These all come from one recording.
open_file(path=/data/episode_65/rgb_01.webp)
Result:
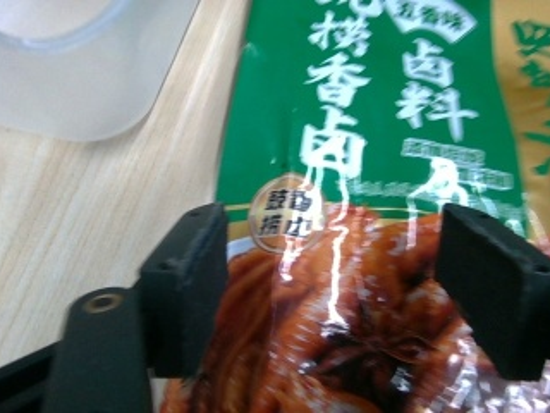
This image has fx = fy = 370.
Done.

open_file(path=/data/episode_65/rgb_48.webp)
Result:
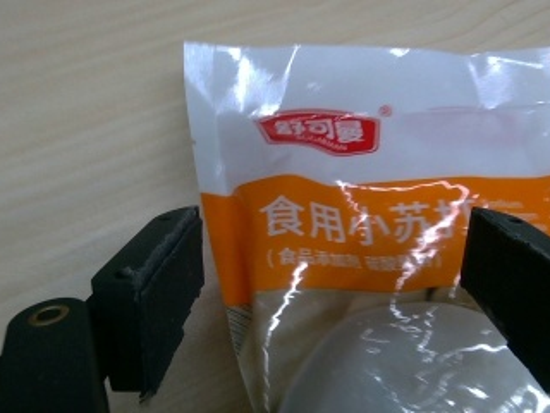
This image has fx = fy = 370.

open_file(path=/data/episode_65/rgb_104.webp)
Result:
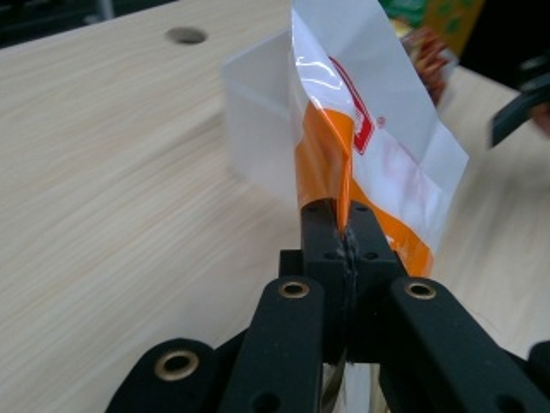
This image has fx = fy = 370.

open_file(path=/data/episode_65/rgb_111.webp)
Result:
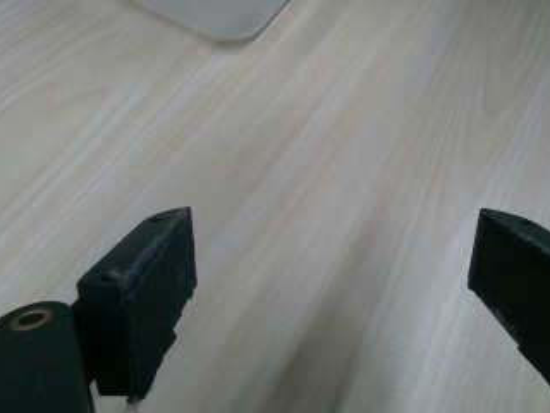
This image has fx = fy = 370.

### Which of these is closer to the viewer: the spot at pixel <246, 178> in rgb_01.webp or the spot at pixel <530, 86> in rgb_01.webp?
It looks like the spot at pixel <246, 178> in rgb_01.webp is nearer.

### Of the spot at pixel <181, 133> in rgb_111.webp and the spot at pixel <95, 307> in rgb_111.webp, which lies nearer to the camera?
It looks like the spot at pixel <95, 307> in rgb_111.webp is nearer.

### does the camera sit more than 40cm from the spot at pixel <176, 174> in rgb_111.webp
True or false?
false

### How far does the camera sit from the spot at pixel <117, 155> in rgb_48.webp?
Around 14.5cm.

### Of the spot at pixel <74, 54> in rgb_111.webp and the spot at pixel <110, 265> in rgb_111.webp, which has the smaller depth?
That's the spot at pixel <110, 265> in rgb_111.webp.

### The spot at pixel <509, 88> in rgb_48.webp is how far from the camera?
I'd estimate 16.0cm.

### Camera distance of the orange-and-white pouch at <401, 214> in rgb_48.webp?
Roughly 10.9cm from the viewpoint.

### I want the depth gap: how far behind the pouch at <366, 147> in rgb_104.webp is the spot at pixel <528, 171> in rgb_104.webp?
24.1cm farther.

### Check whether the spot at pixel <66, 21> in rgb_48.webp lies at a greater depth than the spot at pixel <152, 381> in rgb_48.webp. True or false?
true

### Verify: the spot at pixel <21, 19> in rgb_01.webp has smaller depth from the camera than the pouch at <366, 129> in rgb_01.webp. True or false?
false

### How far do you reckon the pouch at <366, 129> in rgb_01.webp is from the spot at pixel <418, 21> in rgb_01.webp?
Looks like 6.0cm.

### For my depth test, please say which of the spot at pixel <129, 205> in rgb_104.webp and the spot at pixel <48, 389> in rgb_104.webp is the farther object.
The more distant is the spot at pixel <129, 205> in rgb_104.webp.

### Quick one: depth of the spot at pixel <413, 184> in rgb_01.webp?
It's roughly 12.5cm from the lens.

